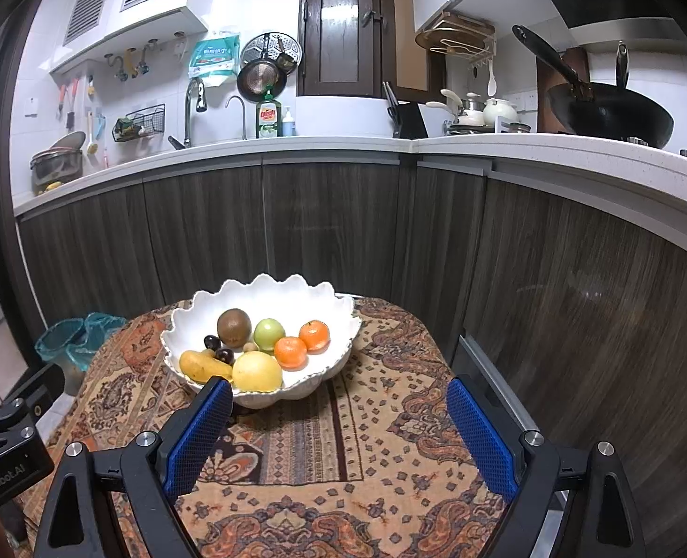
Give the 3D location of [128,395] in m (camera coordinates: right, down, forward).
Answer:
(-0.300, 0.158, 0.297)

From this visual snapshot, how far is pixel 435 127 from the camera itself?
3.914 ft

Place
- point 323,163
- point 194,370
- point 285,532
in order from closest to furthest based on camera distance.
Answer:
1. point 285,532
2. point 194,370
3. point 323,163

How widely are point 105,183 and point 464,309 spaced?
111.3 cm

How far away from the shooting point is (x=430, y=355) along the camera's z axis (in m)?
0.41

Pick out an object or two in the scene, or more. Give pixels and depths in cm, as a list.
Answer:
- sink faucet [200,99]: 87.0 cm
- white counter [289,142]: 72.2 cm

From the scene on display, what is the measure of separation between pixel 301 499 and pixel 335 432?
9.1cm

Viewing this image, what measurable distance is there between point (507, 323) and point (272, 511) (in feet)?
1.39

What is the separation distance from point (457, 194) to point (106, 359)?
73.9cm

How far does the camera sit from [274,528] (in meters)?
0.18

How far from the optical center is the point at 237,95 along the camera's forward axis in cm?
107.6

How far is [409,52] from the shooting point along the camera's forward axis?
115.3cm

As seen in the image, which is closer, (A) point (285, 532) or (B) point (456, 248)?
(A) point (285, 532)

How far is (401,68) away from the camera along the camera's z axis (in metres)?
1.19

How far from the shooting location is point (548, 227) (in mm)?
313

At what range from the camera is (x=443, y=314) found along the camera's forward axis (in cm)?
65.8

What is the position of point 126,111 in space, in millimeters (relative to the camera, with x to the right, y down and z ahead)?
(-1126, -906, 1007)

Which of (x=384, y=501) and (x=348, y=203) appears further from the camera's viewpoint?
(x=348, y=203)
